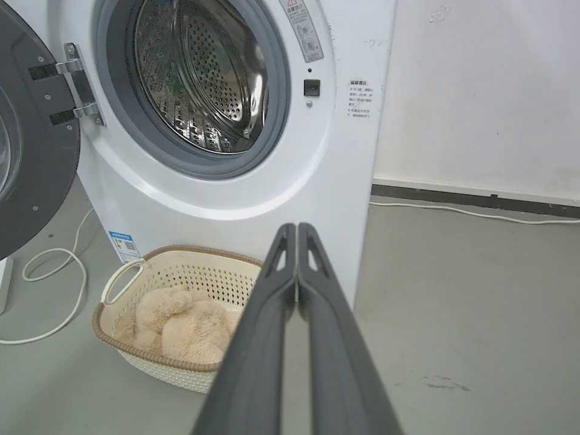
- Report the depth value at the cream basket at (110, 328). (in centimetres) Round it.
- 52 centimetres
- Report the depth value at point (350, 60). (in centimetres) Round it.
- 36 centimetres
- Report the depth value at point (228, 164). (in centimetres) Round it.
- 53 centimetres
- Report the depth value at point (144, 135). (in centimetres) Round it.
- 54 centimetres
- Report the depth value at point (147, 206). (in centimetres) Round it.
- 62 centimetres
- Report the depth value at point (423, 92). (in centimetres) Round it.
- 84 centimetres
